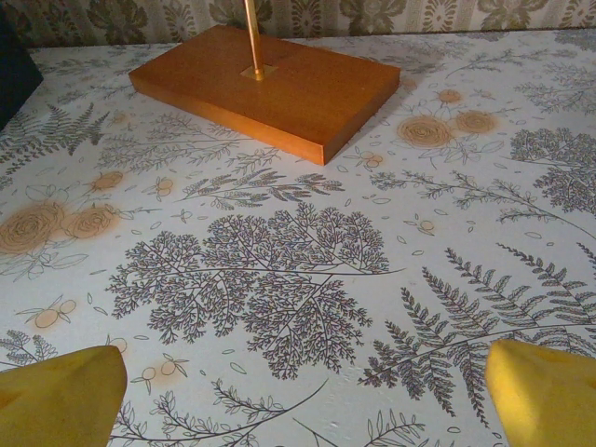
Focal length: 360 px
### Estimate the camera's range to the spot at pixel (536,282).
Close to 18.6 centimeters.

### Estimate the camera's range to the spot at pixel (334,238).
Close to 21.3 centimeters.

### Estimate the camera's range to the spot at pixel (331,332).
Close to 17.6 centimeters.

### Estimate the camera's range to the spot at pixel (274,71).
Close to 31.3 centimeters.

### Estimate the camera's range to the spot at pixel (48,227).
Close to 23.3 centimeters.

